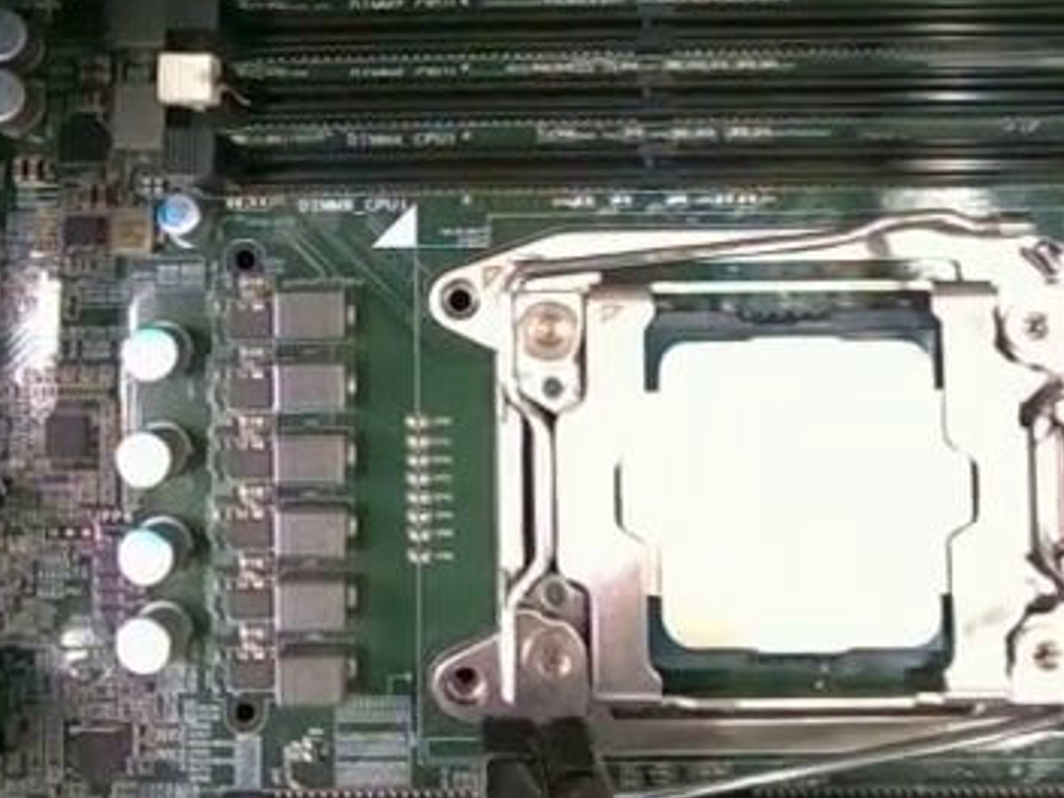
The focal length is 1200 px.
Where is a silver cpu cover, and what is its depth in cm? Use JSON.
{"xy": [787, 445], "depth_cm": 16.6}
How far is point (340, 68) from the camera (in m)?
0.178
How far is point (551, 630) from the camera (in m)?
0.168
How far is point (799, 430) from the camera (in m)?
0.166
